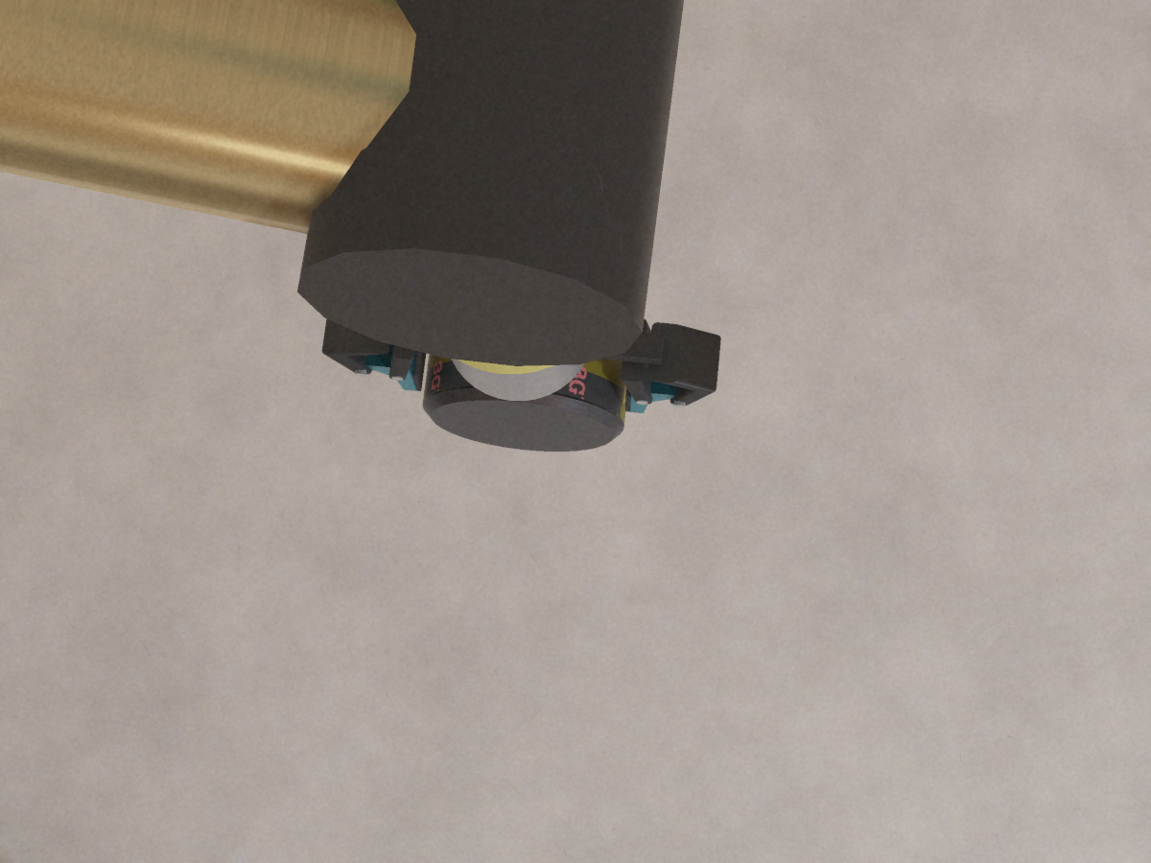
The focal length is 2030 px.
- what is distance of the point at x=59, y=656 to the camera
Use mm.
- 1117 mm.
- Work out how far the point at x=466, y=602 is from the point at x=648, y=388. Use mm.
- 350 mm.
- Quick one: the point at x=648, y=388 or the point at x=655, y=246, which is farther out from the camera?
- The point at x=655, y=246.
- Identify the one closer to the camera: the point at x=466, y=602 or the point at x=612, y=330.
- The point at x=612, y=330.
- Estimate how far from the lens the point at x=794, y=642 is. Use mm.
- 1114 mm.
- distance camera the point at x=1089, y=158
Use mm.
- 1187 mm.
